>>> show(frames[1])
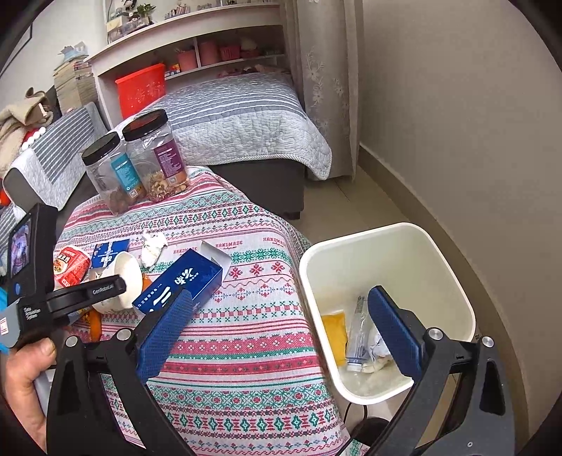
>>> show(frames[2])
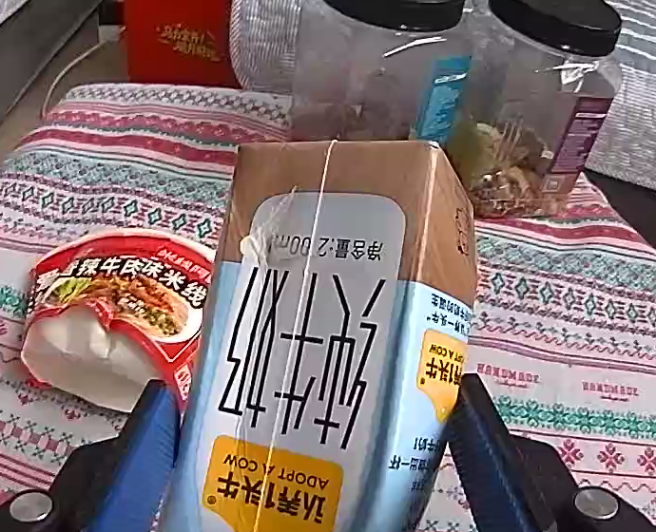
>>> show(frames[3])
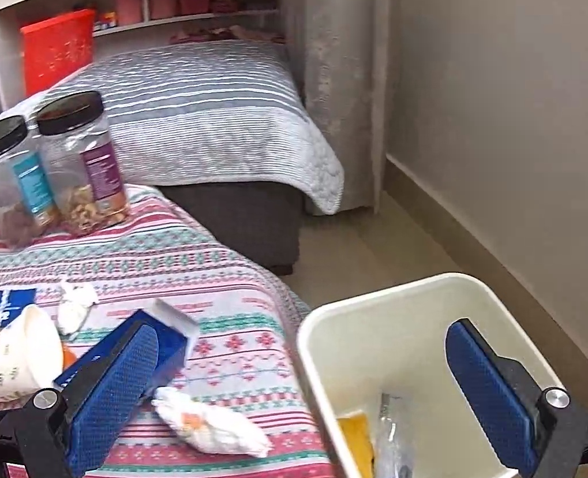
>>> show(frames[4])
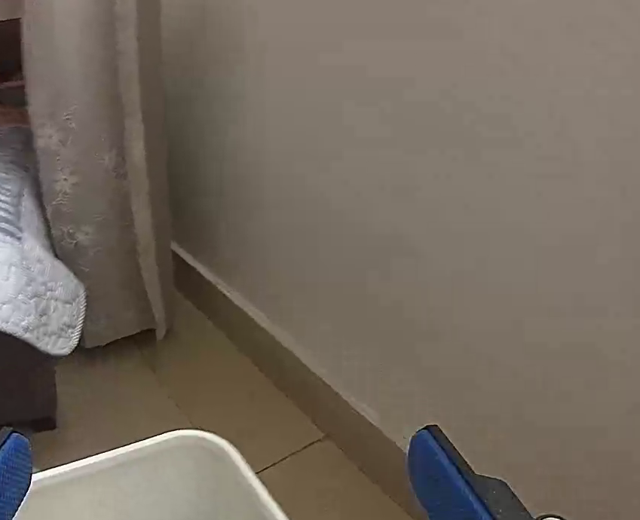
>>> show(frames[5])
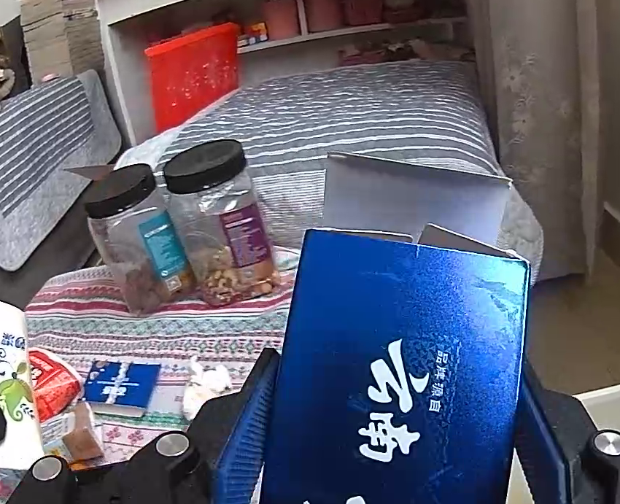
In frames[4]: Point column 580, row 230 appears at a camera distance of 37.9 centimeters.
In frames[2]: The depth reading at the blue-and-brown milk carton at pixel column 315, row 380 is 10.3 centimeters.
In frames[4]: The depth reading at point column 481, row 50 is 40.6 centimeters.
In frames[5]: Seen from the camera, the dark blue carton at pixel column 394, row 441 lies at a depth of 8.9 centimeters.
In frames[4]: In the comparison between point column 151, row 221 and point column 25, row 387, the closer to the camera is point column 25, row 387.
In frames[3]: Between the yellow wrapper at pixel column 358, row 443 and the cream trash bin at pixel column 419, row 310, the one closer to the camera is the cream trash bin.
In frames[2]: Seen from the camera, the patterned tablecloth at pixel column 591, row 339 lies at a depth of 36.3 centimeters.
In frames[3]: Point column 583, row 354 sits 45.3 centimeters from the camera.
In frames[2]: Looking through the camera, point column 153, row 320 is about 26.6 centimeters away.
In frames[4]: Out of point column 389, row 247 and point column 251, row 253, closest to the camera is point column 389, row 247.
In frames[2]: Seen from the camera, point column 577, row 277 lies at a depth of 38.6 centimeters.
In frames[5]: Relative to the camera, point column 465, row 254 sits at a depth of 10.3 centimeters.
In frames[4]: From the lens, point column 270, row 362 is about 78.4 centimeters away.
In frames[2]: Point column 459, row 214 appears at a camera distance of 11.7 centimeters.
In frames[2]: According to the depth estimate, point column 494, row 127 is 38.5 centimeters from the camera.
